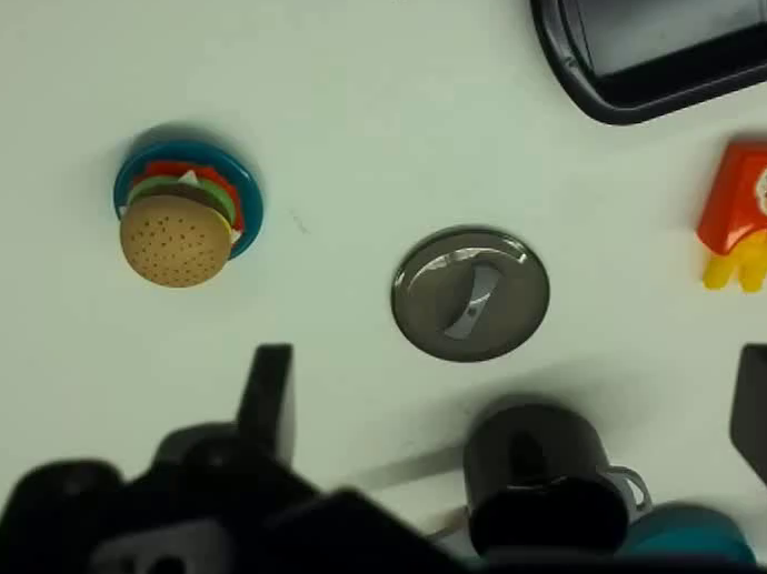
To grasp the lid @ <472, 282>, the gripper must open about 11.2 centimetres.
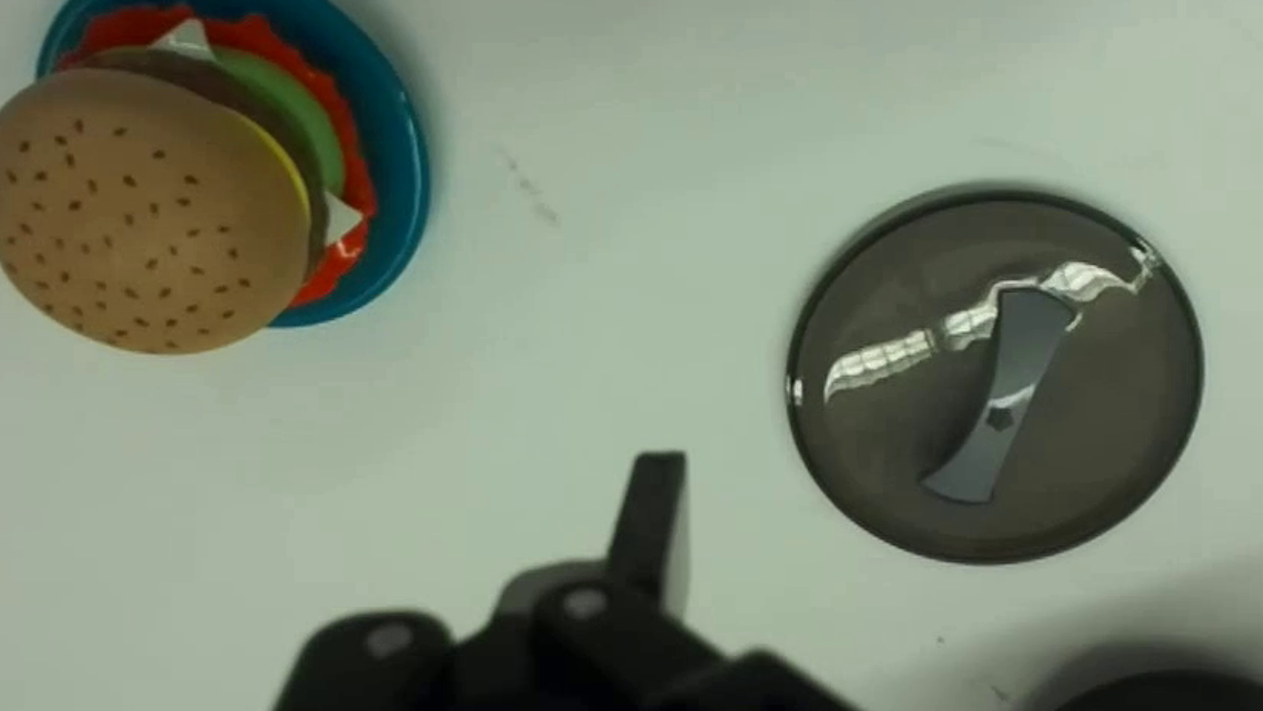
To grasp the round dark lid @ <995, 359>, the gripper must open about 11.2 centimetres.
